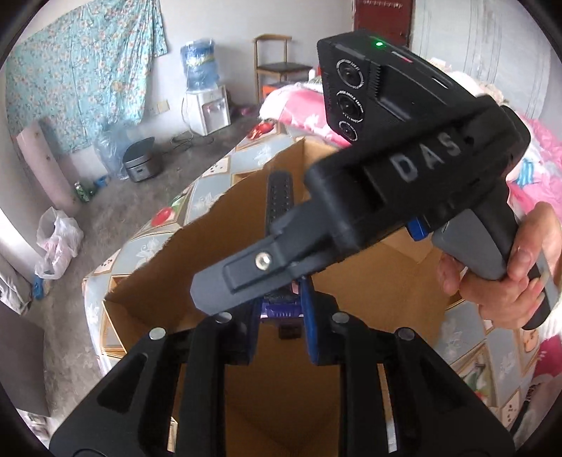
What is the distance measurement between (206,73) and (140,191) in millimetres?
969

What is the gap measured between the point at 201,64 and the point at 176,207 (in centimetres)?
145.3

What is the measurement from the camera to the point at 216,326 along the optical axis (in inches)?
2.73

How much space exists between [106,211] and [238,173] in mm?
1192

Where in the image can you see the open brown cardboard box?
(369, 282)

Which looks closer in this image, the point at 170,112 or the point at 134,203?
the point at 134,203

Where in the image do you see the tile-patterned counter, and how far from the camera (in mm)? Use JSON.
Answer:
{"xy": [217, 172], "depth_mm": 377}

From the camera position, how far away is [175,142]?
58.04 inches

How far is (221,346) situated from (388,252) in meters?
0.234

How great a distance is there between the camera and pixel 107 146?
101.3cm

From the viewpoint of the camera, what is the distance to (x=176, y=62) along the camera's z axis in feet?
3.745

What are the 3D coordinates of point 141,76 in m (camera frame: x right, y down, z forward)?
(-1.002, -1.082, 1.007)

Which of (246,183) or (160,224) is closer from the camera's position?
(246,183)

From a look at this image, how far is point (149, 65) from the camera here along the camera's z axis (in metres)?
1.002

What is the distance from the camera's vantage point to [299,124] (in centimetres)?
41.0

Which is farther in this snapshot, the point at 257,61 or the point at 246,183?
the point at 257,61

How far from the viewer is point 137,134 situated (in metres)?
1.254

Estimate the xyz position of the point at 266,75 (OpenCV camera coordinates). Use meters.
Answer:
(-0.147, -1.509, 1.736)

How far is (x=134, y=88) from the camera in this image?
1033mm
